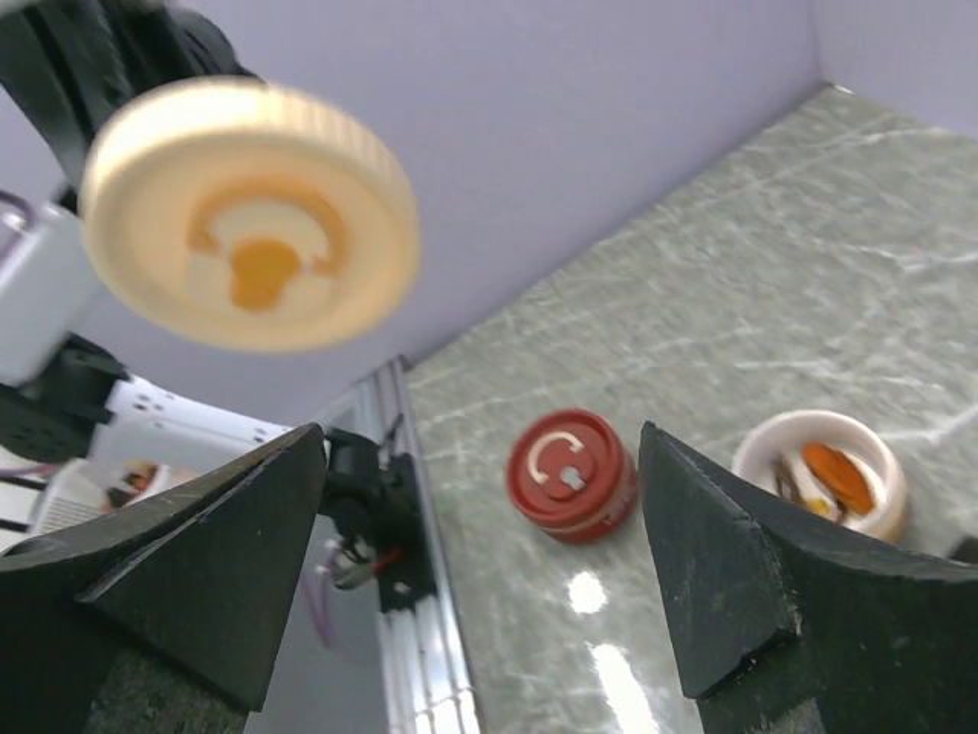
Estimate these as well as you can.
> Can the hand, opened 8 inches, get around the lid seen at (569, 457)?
yes
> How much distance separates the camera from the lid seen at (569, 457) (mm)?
around 558 millimetres
